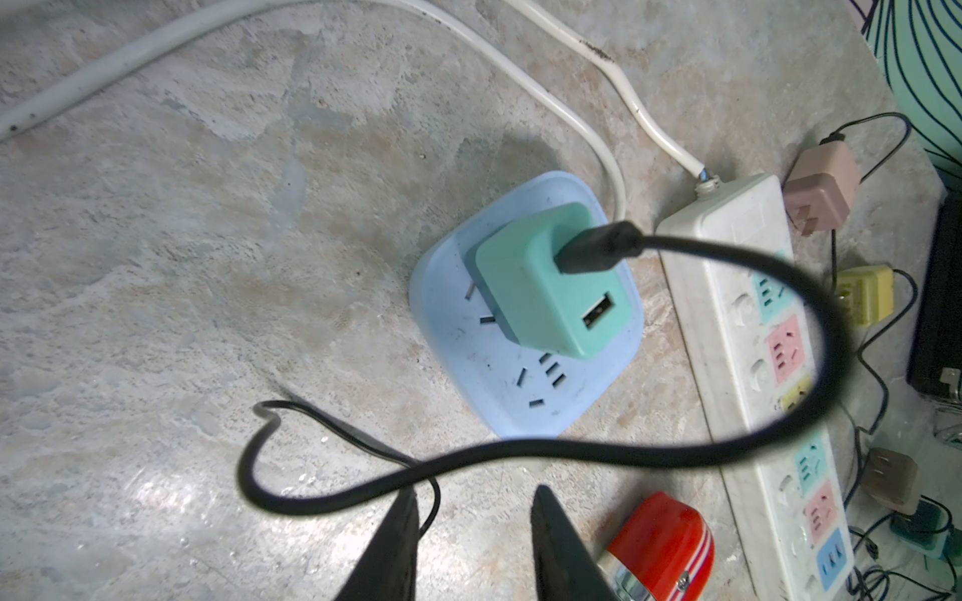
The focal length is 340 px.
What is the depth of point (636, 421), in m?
0.209
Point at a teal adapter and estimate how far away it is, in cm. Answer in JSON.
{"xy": [566, 314], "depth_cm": 9.4}
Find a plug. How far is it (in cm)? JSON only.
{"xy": [819, 189], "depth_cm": 23.4}
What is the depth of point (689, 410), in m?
0.227
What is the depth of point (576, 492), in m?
0.195
